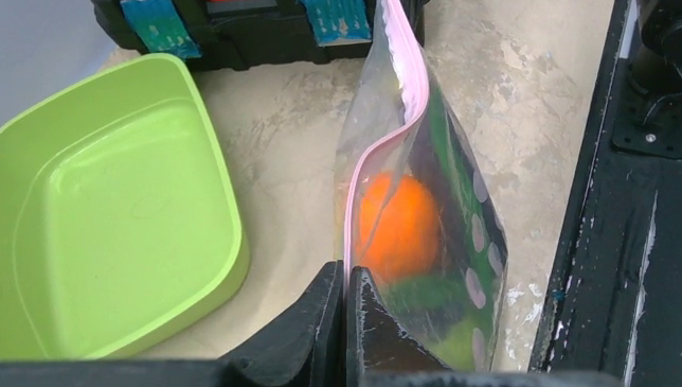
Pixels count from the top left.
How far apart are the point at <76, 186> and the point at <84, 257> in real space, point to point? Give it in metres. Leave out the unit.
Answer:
0.111
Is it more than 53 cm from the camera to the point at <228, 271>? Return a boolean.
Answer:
false
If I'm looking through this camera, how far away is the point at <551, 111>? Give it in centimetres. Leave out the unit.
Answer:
51.1
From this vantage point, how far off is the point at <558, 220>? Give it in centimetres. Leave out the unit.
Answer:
45.2
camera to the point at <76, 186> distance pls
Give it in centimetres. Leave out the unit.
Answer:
62.4
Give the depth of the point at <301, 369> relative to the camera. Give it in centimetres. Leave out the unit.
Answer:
6.7
